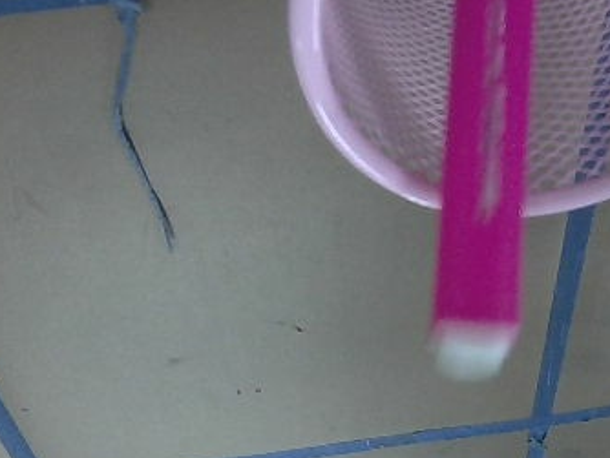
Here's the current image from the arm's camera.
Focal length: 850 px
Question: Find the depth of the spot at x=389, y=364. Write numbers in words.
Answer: Thirty-six centimetres.

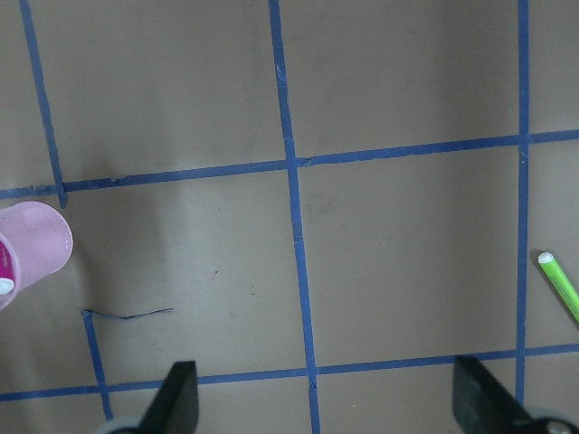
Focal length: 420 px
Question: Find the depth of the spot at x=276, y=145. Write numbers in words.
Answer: Forty-three centimetres.

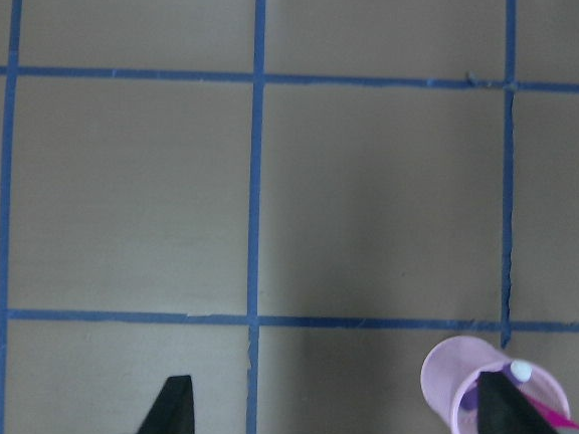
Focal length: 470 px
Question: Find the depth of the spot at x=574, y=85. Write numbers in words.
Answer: Forty-five centimetres.

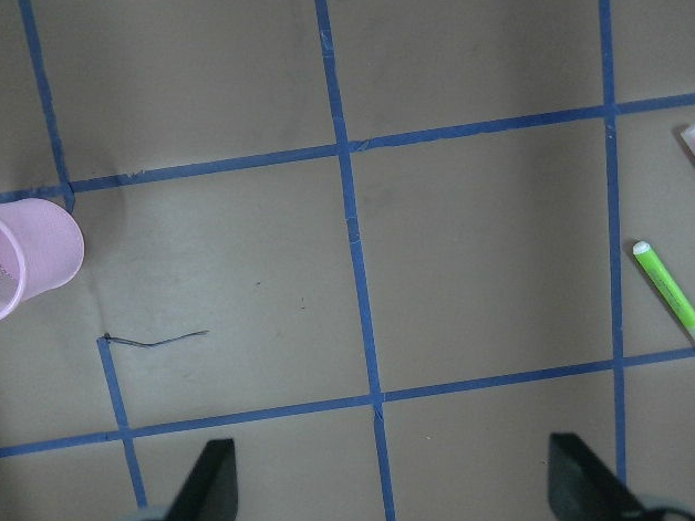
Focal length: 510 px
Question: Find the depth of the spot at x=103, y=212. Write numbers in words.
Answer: Forty-six centimetres.

